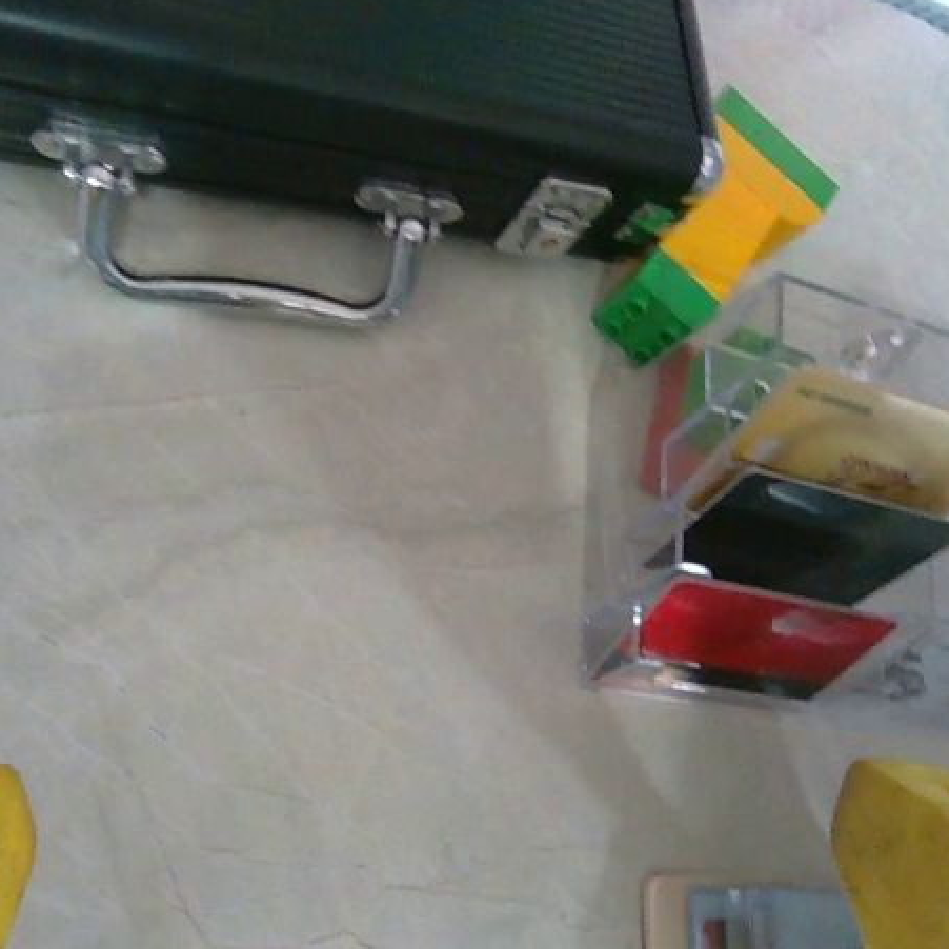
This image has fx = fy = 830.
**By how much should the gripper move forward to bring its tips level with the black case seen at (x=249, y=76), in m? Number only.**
0.180

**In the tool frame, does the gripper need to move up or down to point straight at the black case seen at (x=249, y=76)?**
up

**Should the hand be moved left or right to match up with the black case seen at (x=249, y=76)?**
left

